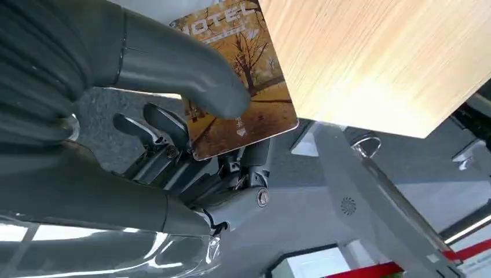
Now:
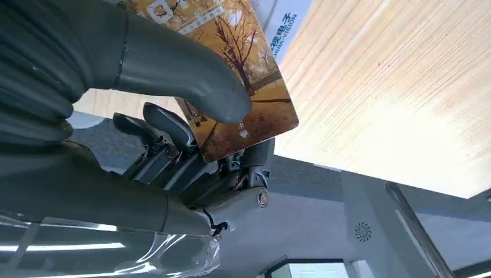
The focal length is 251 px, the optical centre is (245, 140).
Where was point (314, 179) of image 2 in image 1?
[295, 169]
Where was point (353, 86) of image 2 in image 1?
[302, 34]
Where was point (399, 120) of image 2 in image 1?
[347, 64]
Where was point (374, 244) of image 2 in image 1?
[360, 214]
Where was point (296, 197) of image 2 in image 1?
[281, 190]
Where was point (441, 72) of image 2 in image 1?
[369, 14]
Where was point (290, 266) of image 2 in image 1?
[288, 260]
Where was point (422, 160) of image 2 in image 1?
[376, 103]
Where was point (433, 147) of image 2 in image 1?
[382, 88]
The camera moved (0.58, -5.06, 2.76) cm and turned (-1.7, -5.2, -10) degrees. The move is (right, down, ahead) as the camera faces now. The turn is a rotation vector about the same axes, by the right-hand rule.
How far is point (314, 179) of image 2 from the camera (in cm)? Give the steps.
Same point in image 1: (295, 169)
Lens distortion: small
With the camera's turn undone = (295, 169) rotated by (1.7, 5.2, 10) degrees = (314, 172)
Disparity in y = 172 - 179 = -7 px, too small to triangulate
Depth ~ 180.4 cm
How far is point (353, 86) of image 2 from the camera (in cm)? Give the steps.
Same point in image 1: (302, 34)
Lens distortion: small
With the camera's turn undone = (302, 34) rotated by (1.7, 5.2, 10) degrees = (346, 36)
Disparity in y = 36 - 86 = -50 px
Pixels from centre = 36 - 140 = -104 px
Depth = (focal length * move down - pixels from centre * move ahead) / disparity = (251 * (-5.06) - (-104) * 2.76) / (-50) = (-1270.06 - (-287.04)) / (-50) = -983.02 / (-50) = 19.7 cm
